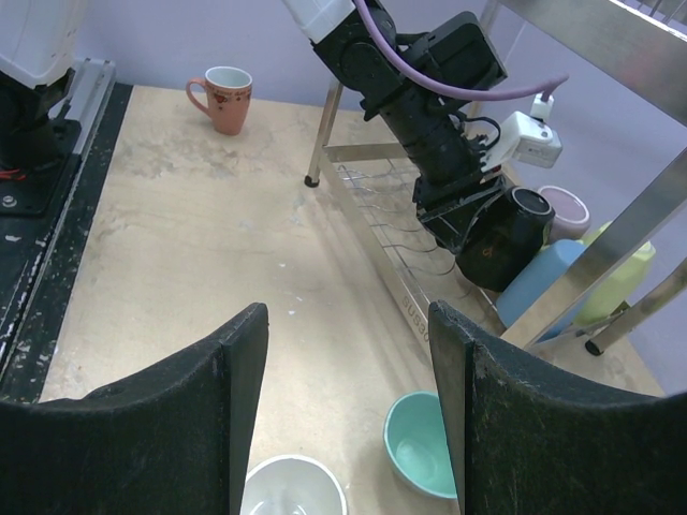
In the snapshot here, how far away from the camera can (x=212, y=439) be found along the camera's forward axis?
0.286 ft

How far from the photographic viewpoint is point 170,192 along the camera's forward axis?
1.875 feet

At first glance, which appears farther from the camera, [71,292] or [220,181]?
[220,181]

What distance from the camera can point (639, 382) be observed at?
54.1 centimetres

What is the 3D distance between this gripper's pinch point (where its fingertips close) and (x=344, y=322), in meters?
0.350

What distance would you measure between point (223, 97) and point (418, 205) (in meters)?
0.365

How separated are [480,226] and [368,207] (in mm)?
202

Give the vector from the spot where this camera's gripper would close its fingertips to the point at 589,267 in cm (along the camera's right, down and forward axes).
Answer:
(15.6, -1.3, 12.1)

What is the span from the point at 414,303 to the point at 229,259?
0.234m

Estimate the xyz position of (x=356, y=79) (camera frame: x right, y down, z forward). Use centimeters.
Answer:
(0.6, -16.4, 37.7)

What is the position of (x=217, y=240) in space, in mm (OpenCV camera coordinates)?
(-169, -28, 534)

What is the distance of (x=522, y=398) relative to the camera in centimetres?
6.7

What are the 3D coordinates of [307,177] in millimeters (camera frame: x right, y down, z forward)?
(-66, -131, 647)

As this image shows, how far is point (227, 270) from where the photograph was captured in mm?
506

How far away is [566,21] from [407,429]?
1.143 feet

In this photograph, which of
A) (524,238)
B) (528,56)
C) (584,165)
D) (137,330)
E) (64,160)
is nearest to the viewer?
(137,330)

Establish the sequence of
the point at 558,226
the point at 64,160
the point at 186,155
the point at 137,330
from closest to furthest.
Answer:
the point at 137,330 < the point at 558,226 < the point at 64,160 < the point at 186,155

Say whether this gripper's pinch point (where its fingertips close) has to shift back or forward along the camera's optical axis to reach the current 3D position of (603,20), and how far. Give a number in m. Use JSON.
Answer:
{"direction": "forward", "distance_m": 0.086}

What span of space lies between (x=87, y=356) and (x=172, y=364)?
0.383 meters

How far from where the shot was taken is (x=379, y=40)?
0.349 m

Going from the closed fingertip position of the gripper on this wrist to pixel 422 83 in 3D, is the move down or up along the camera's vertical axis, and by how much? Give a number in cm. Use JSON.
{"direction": "up", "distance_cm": 17.0}

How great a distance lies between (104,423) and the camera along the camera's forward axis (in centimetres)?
5.0

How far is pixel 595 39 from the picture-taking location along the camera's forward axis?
0.241m

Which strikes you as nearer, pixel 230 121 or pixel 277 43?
pixel 230 121

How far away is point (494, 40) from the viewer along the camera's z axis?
2.717 feet

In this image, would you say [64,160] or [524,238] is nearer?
[524,238]

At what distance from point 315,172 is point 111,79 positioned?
0.411 meters
